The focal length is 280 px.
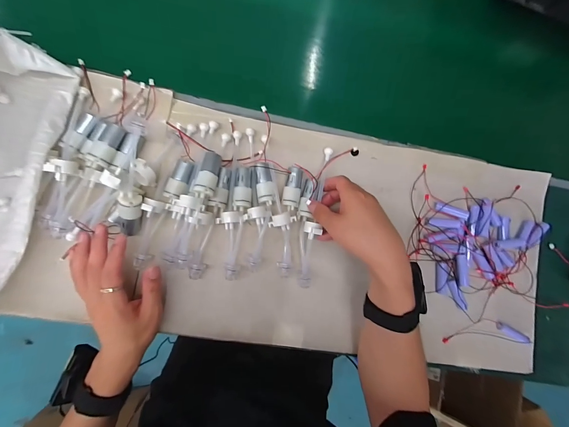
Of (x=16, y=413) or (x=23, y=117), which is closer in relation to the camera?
(x=23, y=117)

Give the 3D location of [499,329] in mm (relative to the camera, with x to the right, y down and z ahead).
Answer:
(349, 189, 448)

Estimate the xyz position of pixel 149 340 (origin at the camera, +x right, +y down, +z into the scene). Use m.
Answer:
(-0.174, 0.163, 0.355)

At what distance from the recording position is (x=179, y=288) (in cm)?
39.4

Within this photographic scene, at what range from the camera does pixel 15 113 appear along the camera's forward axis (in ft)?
1.268

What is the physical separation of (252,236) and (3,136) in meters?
0.381

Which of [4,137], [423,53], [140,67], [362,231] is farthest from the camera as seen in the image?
[423,53]

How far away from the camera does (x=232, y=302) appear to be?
15.99 inches

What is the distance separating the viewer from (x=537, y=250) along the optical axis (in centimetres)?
46.7

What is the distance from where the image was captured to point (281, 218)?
0.394 metres

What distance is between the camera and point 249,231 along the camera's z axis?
41.1 cm

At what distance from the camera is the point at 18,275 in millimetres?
365

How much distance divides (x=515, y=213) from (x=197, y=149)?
53.2 centimetres

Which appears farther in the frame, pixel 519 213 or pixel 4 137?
pixel 519 213

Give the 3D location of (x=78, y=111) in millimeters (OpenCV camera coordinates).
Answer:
(-280, -139, 373)

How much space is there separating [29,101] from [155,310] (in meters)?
0.349

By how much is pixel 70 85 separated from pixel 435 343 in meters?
0.659

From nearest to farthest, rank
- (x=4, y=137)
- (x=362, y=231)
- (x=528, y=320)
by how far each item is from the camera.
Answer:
(x=362, y=231) < (x=4, y=137) < (x=528, y=320)

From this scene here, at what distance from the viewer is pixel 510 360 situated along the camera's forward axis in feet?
1.463

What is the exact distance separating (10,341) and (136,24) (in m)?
1.415

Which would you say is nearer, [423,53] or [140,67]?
[140,67]

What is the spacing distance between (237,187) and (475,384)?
86.4cm

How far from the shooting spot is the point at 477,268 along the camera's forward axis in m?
0.449
